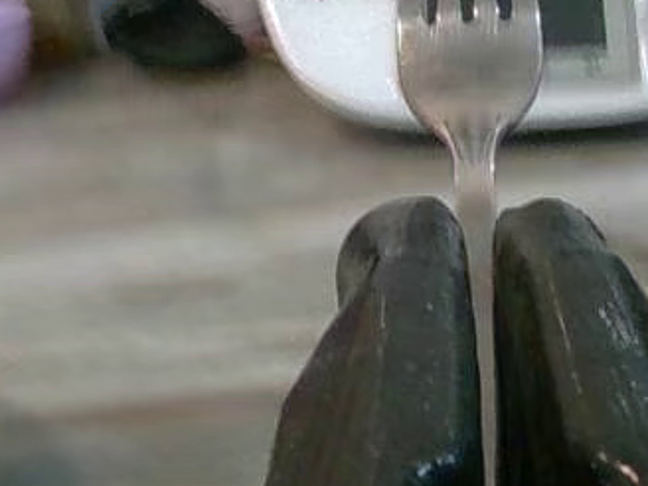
How far off is the spot at x=97, y=392 from whoever took this picture in millimeters? Leave out the unit.
=> 258
Is it the spot at x=259, y=109 or the metal fork at x=469, y=74 that's closer to the camera?
=> metal fork at x=469, y=74
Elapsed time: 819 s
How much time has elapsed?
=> 819 seconds
Estimate the camera's range to the spot at x=560, y=60. Answer in millimeters. Leave out the unit.
=> 395
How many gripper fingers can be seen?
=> There are two gripper fingers.
Does the gap between the lens and the spot at x=62, y=455 exceed 400 millimetres?
=> no
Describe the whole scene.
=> A silvery fork is held by its handle between two dark, shiny gripper fingers. Behind it is a white object with a rounded corner and a dark grey panel, resting on a blurry grey-brown surface. Part of a dark object and a bit of something purple show at the top left.
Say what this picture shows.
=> Two dark gripper fingers are holding a metal fork upright above a blurry surface, with a white object behind it.
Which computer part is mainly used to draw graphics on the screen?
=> The graphics card (GPU)
